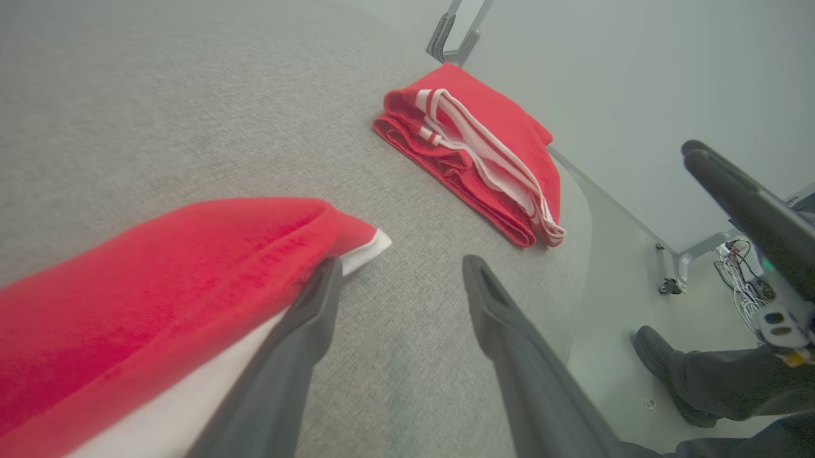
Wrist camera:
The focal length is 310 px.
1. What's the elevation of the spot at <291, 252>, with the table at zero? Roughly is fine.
0.04 metres.
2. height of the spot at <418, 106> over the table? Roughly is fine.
0.03 metres.
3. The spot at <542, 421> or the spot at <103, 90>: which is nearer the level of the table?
The spot at <103, 90>.
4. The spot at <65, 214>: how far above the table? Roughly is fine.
0.00 metres.
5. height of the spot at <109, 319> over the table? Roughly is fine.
0.02 metres.
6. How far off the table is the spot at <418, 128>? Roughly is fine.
0.02 metres.
